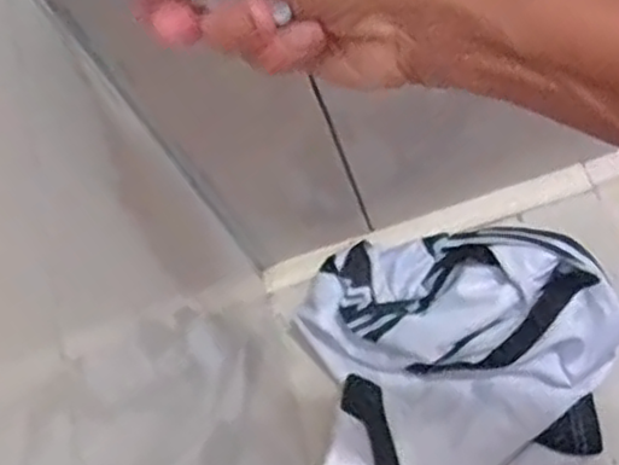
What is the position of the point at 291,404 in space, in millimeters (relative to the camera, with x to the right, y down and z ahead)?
(-12, 133, 661)

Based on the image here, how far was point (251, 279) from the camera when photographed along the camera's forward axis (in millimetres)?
687

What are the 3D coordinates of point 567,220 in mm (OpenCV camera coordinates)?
(215, -9, 668)

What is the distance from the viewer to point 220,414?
64.5 centimetres

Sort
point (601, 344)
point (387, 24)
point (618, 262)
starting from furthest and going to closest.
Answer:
point (618, 262) → point (601, 344) → point (387, 24)

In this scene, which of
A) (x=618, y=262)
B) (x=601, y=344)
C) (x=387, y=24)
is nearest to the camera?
(x=387, y=24)

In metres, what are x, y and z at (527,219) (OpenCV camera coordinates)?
(0.185, -0.011, 0.683)

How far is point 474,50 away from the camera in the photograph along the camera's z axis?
10.35 inches

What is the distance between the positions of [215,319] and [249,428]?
87 mm

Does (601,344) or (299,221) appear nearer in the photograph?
(601,344)

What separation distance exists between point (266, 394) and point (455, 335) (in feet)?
0.519

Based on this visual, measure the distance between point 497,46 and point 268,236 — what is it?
0.465 meters

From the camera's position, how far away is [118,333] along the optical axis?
64.6cm

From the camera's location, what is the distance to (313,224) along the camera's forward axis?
70.8 cm

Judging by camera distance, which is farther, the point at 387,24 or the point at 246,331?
the point at 246,331

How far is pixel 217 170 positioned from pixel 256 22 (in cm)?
43.2

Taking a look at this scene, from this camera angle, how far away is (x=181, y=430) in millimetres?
632

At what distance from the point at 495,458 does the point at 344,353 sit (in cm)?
13.9

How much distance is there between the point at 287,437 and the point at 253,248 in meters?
0.158

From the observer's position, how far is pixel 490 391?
1.963 ft

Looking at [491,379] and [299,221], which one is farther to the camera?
[299,221]

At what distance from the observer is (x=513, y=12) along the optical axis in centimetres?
25.2

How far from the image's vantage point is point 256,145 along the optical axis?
2.274ft
